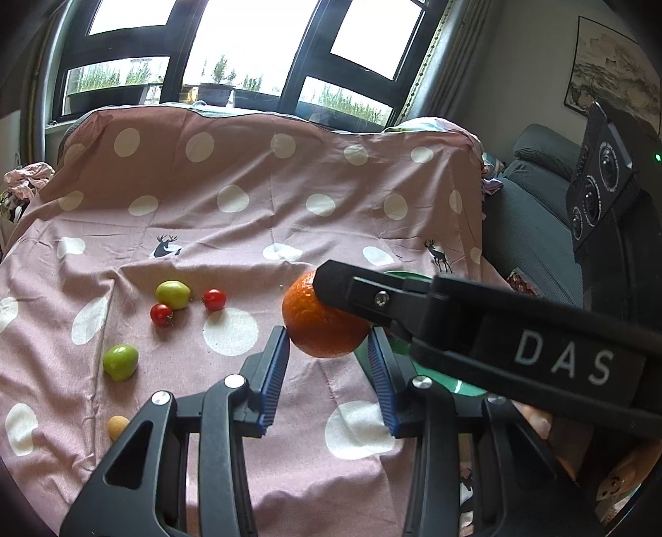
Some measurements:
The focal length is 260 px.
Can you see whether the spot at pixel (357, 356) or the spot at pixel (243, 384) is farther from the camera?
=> The spot at pixel (357, 356)
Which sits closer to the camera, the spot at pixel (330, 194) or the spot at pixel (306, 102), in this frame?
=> The spot at pixel (330, 194)
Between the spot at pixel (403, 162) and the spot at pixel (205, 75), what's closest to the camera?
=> The spot at pixel (403, 162)
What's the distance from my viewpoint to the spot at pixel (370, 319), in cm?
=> 8.6 centimeters
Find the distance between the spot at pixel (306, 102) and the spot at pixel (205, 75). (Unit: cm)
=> 54.4 centimeters
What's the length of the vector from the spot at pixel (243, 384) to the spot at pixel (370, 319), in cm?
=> 4.9 centimeters
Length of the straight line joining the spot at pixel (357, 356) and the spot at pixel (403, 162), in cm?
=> 57.4 centimeters
